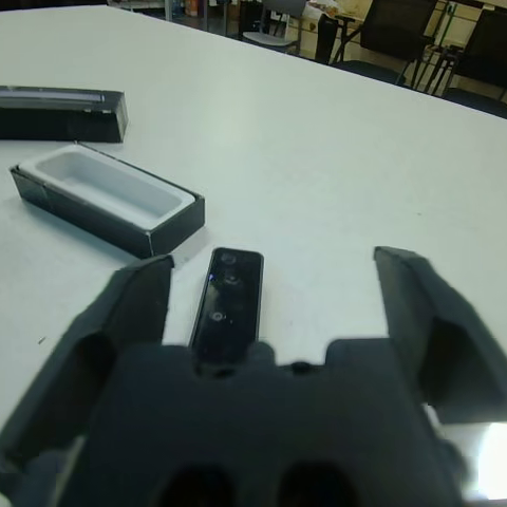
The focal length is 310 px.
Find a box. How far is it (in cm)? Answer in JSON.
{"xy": [90, 216], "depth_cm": 17.0}
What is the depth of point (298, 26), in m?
2.579
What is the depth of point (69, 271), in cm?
15.9
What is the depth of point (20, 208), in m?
0.188
